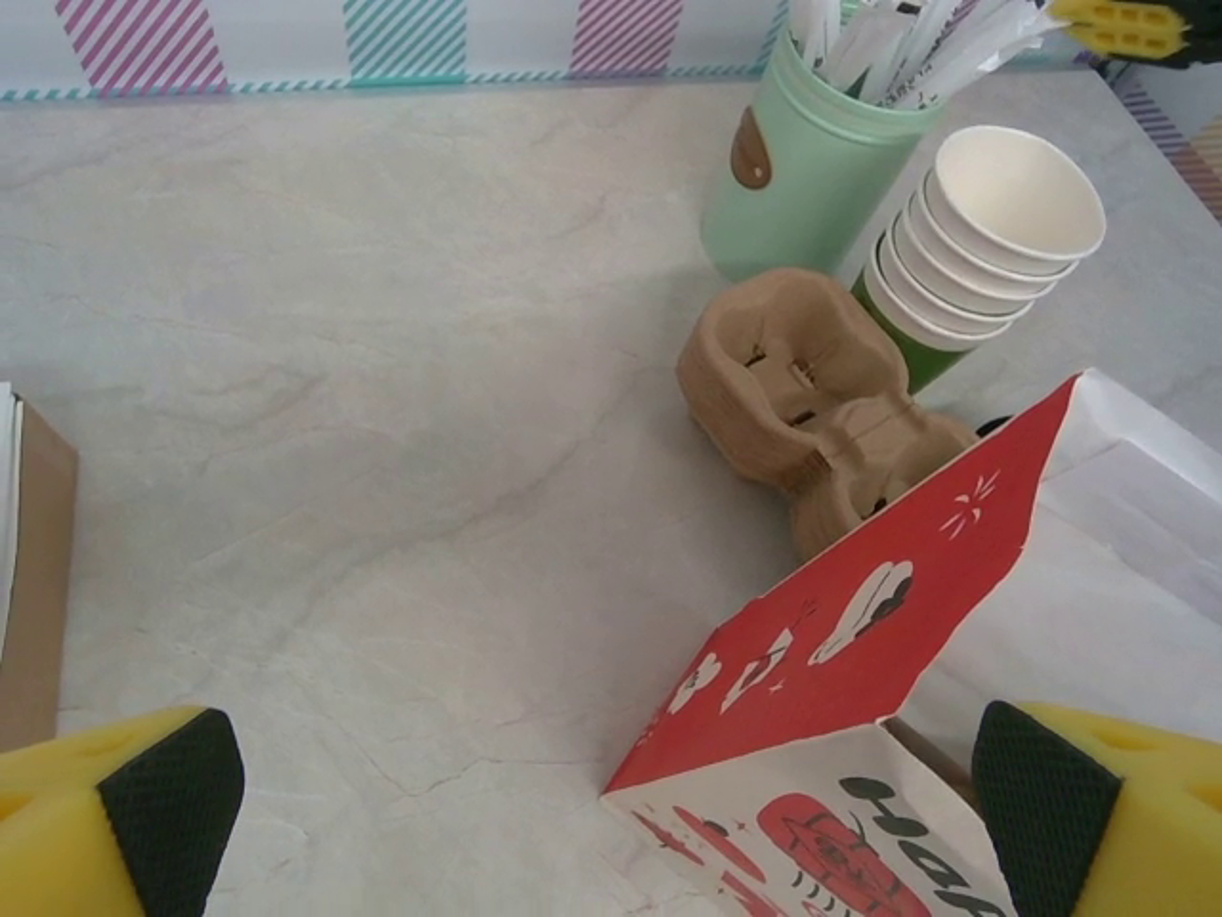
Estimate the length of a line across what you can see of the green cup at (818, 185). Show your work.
Real size ≈ 9.6 cm
Edge pixels: (734, 144), (871, 211)
Size in the image = √((871 - 734)² + (211 - 144)²) = 153 px
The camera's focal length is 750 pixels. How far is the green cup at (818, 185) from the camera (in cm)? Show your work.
Distance = focal length × real size / size in the image = 750 × 9.6 / 153 = 47.1 cm
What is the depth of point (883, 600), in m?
0.200
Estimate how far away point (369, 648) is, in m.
0.375
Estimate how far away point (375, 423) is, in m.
0.431
